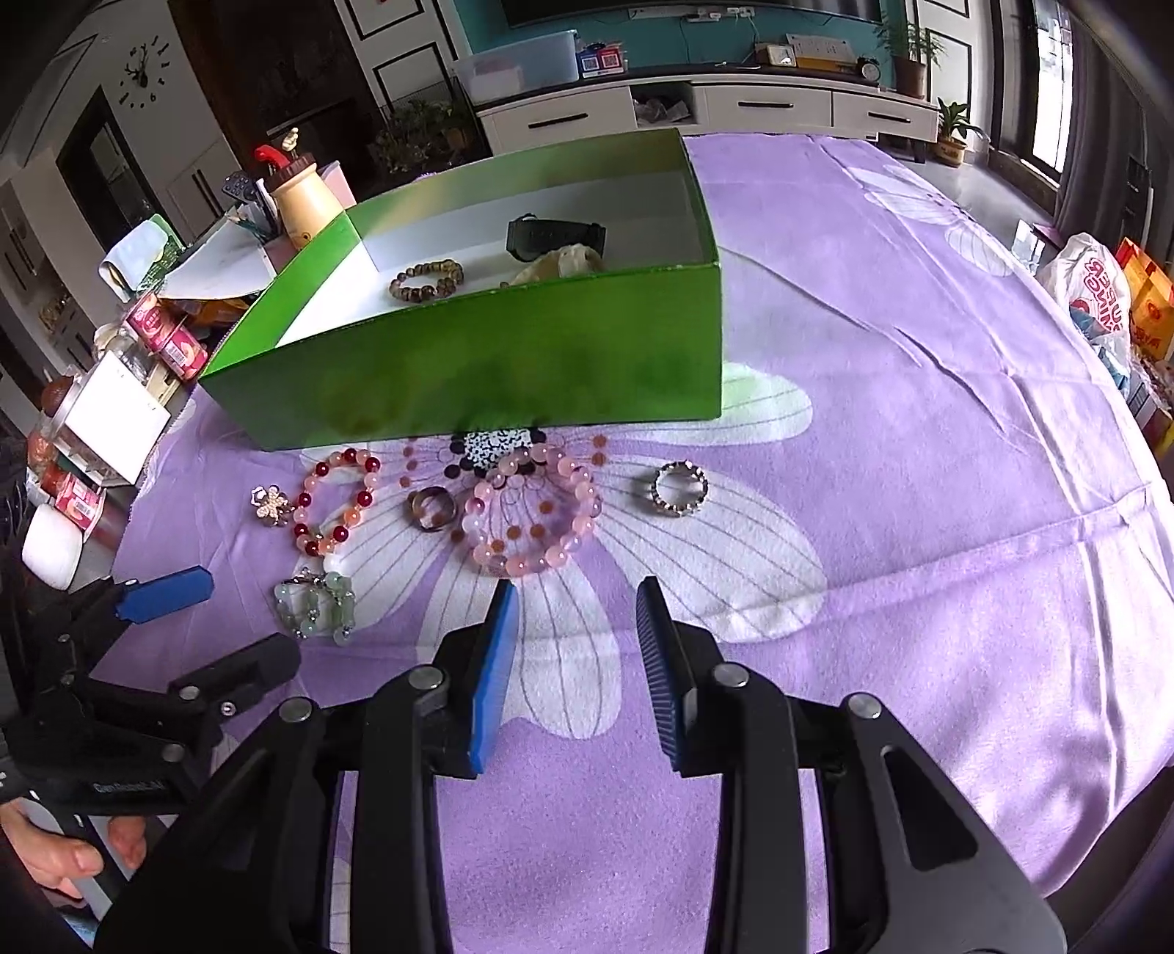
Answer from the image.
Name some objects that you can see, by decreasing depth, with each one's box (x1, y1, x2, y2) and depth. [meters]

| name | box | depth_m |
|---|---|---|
| potted plant | [374, 98, 476, 184] | 1.428 |
| brown bead bracelet | [389, 259, 464, 303] | 0.290 |
| black wristband | [506, 214, 606, 262] | 0.236 |
| gold flower charm | [251, 486, 293, 526] | 0.202 |
| brown ring | [406, 486, 458, 533] | 0.190 |
| red bead bracelet | [292, 448, 381, 557] | 0.188 |
| pink bead bracelet | [462, 443, 602, 578] | 0.178 |
| green stone bracelet | [274, 567, 355, 646] | 0.174 |
| green box | [200, 129, 721, 449] | 0.167 |

